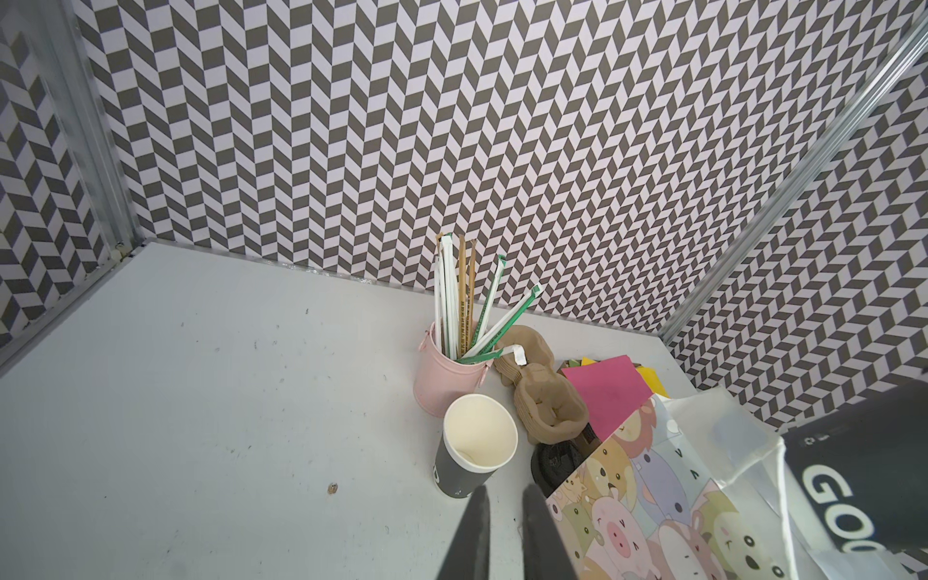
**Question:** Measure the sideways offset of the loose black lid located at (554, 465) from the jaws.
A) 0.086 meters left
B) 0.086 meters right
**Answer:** B

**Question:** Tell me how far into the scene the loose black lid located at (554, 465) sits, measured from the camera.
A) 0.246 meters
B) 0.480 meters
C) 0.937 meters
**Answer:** B

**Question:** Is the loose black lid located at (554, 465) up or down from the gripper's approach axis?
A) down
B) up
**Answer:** A

